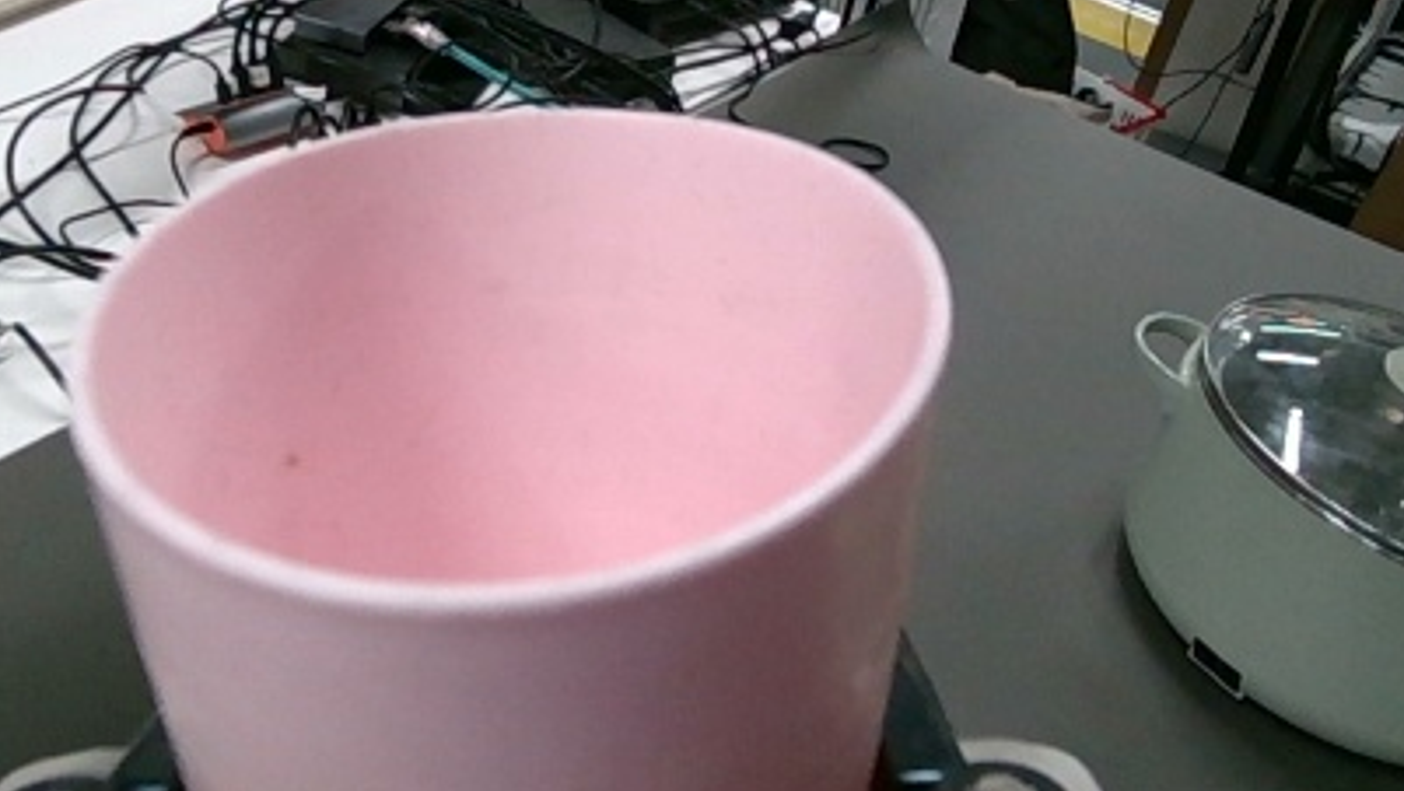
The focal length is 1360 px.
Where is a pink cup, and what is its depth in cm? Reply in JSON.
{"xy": [498, 432], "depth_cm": 15.1}
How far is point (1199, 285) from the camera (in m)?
1.070
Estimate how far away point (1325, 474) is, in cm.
65.5
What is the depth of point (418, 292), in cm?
14.2
